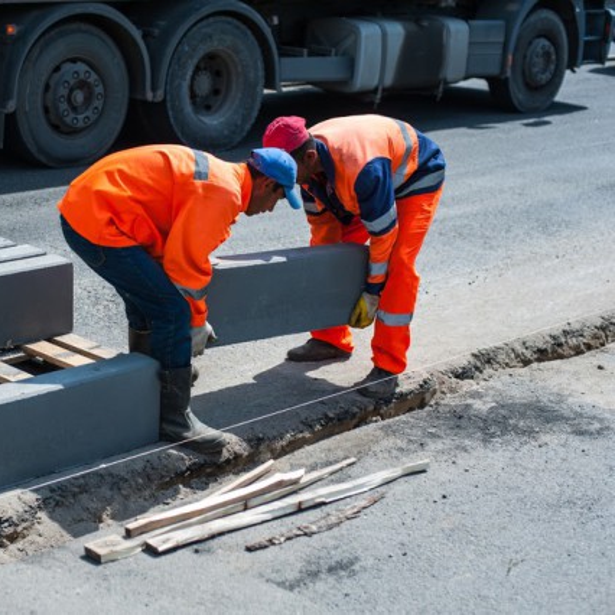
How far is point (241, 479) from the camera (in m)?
6.14
